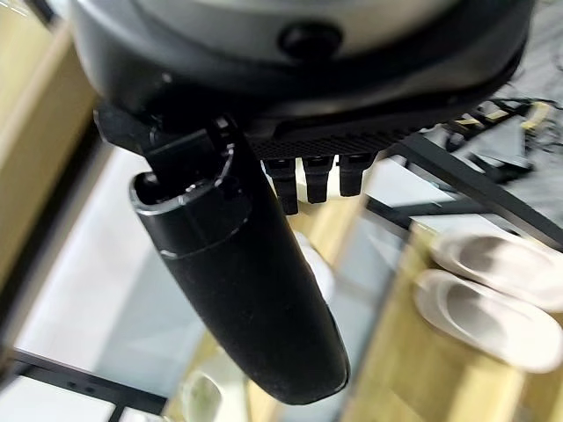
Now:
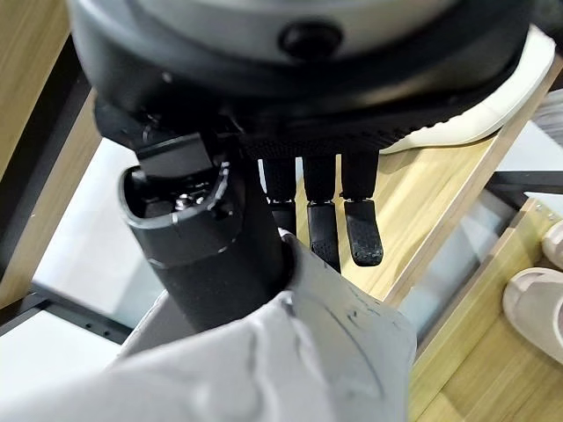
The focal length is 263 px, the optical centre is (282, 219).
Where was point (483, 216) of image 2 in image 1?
[388, 238]
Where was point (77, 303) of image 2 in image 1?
[57, 365]
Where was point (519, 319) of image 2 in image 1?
[425, 310]
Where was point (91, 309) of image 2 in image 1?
[71, 368]
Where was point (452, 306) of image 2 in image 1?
[382, 311]
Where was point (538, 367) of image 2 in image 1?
[447, 346]
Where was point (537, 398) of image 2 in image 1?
[450, 369]
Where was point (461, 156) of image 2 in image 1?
[343, 205]
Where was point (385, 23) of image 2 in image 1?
on the gripper
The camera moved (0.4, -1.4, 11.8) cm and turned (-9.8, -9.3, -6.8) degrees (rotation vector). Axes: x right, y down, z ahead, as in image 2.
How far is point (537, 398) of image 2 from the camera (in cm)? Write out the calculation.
Match in image 1: (450, 369)
Lens distortion: too large to triangulate
Estimated depth ≈ 34.5 cm
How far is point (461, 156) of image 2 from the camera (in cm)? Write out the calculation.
Match in image 1: (343, 205)
Lens distortion: small
Without the rotation = (343, 205) rotated by (9.8, 9.3, 6.8) degrees = (396, 168)
Parallax in x = 396 − 461 = -65 px
Pixels from centre = 396 − 282 = 114 px
Depth = (focal length × move right − pixels from centre × move ahead) ÷ parallax = (263 × 0.4 − 114 × 11.8) ÷ (-65) = (105.2 − 1345.2) ÷ (-65) = -1240 ÷ (-65) = 19.1 cm
